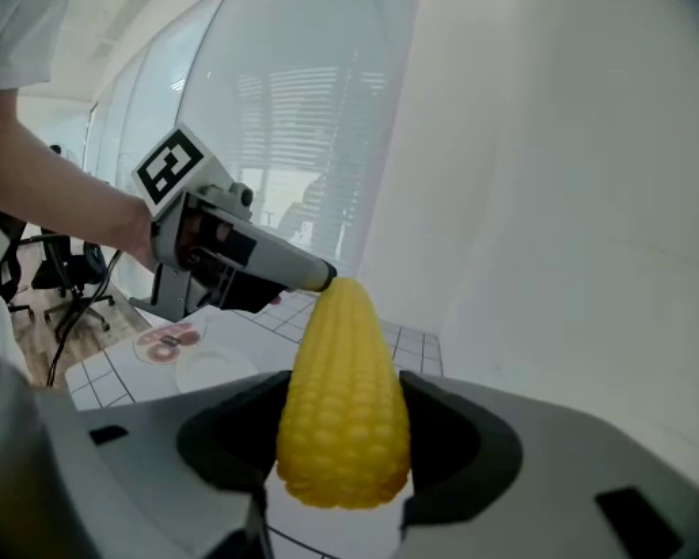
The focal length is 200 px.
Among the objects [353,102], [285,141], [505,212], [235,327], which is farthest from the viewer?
[285,141]

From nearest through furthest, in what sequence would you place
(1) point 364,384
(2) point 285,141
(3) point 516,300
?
1. (1) point 364,384
2. (3) point 516,300
3. (2) point 285,141

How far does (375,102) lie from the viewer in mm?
452

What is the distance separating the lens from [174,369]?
271mm

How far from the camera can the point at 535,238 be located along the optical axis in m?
0.22

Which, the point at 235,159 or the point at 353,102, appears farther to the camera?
the point at 235,159

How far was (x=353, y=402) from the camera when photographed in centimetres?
6.7

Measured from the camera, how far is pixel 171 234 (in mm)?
116

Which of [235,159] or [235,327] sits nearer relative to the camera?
[235,327]

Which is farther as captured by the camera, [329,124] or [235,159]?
[235,159]

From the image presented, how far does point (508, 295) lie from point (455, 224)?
264 millimetres

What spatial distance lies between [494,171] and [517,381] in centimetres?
46.9

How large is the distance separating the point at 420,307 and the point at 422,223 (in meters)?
0.23

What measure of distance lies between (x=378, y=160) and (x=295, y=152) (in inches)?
10.43

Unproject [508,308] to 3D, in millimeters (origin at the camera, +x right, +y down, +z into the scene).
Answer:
(227, 43, 250)

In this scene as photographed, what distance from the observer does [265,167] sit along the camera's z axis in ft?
1.98

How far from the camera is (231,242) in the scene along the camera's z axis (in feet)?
0.42

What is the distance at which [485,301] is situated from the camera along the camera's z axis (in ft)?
1.09

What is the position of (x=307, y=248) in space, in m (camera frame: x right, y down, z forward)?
(-0.134, -0.098, 0.639)

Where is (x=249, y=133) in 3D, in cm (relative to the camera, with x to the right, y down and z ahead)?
(-35.6, -51.8, 58.6)

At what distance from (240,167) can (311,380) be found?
0.81 meters

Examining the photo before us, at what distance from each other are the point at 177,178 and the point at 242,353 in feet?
1.11

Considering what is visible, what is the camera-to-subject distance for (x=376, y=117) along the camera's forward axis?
1.522ft
